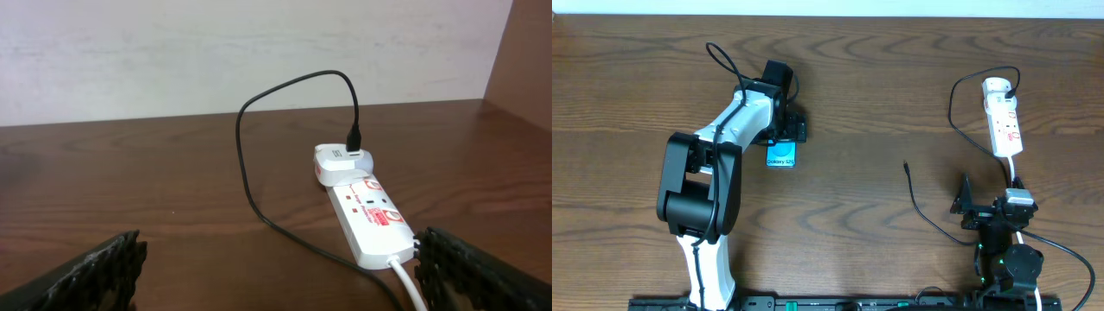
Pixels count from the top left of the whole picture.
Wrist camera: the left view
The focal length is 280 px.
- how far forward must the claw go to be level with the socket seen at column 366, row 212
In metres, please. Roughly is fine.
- 0.18 m more.
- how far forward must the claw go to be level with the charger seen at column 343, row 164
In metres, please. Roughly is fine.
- 0.23 m more.
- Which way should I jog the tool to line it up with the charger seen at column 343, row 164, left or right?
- For the charger seen at column 343, row 164, it's right.
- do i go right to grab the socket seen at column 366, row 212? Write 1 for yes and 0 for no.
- 1
